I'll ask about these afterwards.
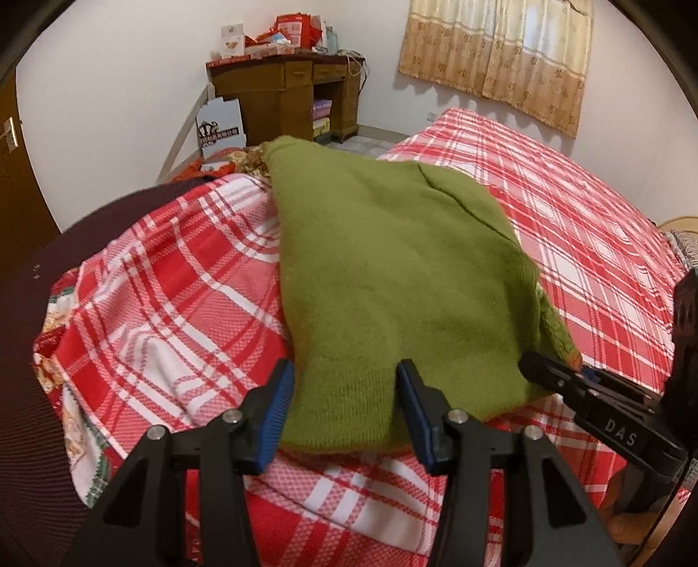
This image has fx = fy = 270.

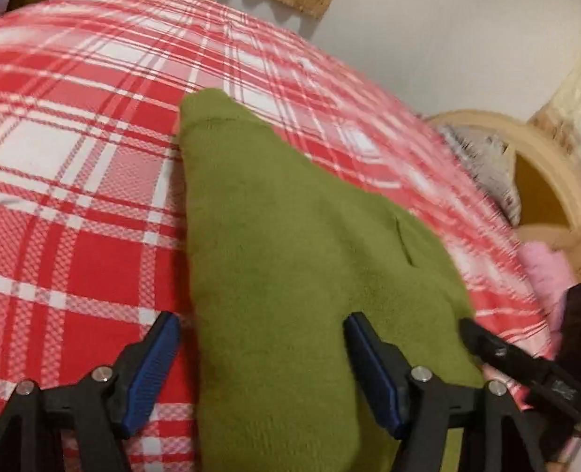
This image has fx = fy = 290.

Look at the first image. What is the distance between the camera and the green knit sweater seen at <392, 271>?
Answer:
about 13.0 centimeters
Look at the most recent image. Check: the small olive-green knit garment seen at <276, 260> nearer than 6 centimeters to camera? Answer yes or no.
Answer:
no
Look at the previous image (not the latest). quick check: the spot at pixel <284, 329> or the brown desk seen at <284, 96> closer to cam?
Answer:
the spot at pixel <284, 329>
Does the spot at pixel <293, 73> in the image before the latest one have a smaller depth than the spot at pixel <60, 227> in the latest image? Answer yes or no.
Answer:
no
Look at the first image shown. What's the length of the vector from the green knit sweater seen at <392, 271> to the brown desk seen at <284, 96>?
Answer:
about 132.9 centimeters
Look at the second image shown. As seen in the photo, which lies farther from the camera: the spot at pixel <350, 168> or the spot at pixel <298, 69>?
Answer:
the spot at pixel <298, 69>
